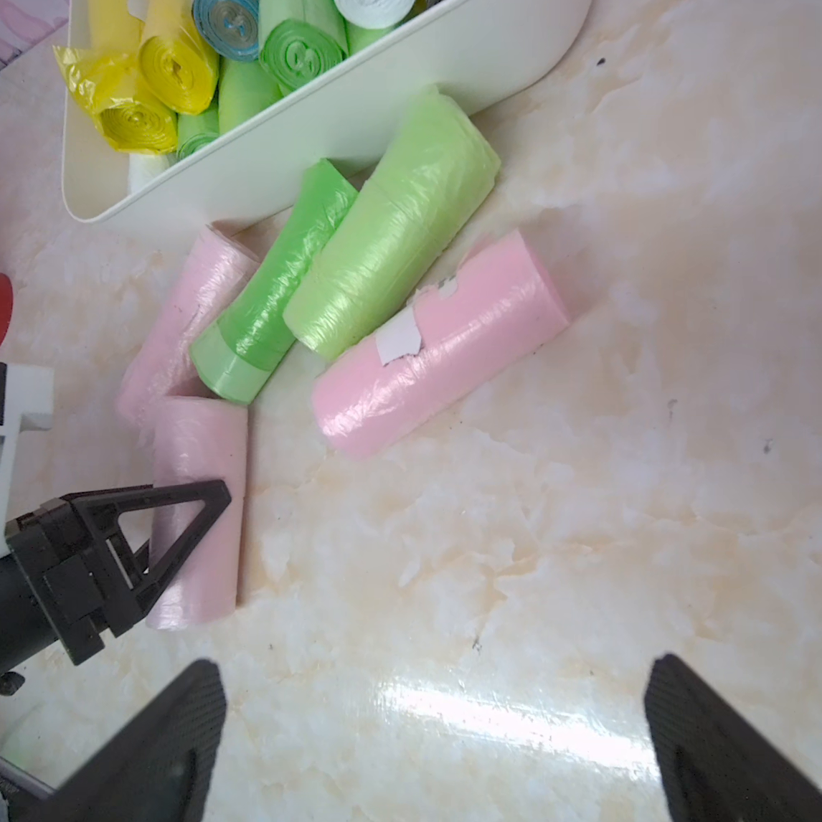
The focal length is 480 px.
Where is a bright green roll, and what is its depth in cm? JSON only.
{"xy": [305, 46], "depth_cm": 25.0}
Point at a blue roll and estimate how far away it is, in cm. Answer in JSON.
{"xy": [214, 13], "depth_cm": 28.0}
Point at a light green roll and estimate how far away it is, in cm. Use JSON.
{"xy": [199, 128], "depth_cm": 33.0}
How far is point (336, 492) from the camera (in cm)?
29.8
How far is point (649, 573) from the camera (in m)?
0.215
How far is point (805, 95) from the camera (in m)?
0.209
